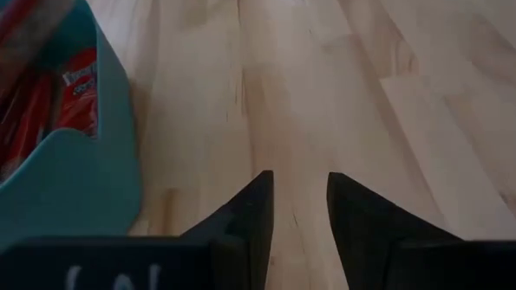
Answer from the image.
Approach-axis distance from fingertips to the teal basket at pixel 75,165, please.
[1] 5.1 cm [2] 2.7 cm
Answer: 1
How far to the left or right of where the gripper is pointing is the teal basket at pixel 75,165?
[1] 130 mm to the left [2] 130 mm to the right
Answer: 1
